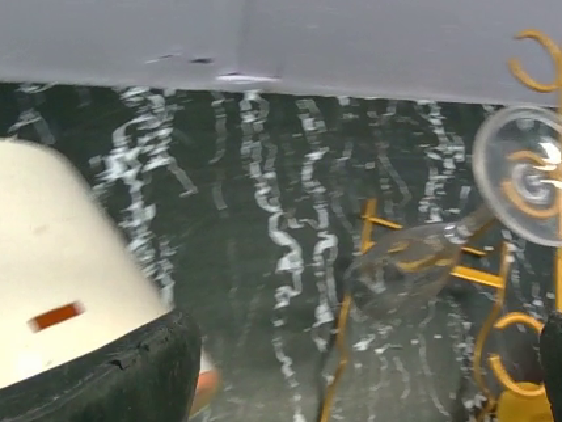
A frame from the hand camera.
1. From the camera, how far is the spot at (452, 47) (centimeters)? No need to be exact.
62 centimetres
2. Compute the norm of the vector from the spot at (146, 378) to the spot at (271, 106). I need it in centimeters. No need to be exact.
54 centimetres
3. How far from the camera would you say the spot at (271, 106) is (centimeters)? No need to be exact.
64 centimetres
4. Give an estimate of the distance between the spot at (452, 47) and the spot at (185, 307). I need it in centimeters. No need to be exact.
40 centimetres
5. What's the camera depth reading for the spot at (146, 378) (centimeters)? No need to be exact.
12 centimetres
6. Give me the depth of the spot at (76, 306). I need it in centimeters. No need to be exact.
29 centimetres
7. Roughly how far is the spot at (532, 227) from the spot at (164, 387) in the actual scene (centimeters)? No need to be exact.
18 centimetres
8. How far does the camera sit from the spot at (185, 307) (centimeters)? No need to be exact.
53 centimetres
